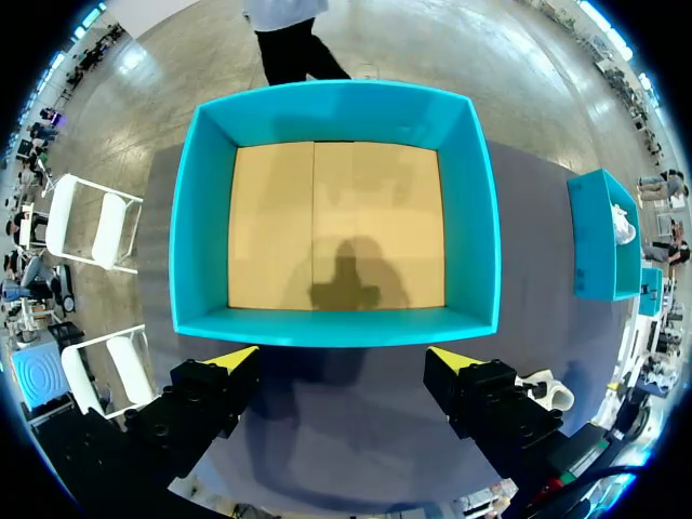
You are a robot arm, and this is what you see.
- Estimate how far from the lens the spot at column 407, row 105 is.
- 24.3 centimeters
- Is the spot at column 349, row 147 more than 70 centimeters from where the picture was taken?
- no
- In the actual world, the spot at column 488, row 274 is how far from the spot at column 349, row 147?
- 28.2 centimeters
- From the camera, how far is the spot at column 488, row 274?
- 22.4 centimeters
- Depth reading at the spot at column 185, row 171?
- 21.4 centimeters
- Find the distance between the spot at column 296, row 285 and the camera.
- 34.2 centimeters
